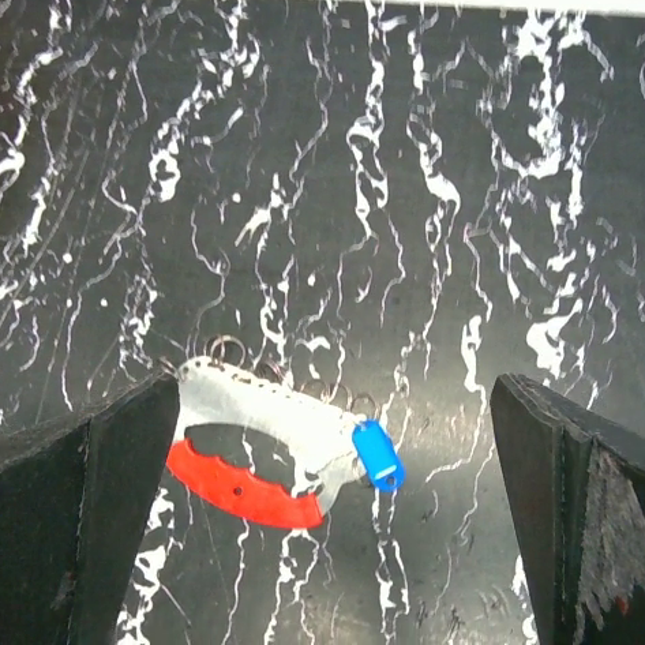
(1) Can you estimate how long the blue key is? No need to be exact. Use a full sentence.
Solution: Physically, the blue key is about 49mm in length.
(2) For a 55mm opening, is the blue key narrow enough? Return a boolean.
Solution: True
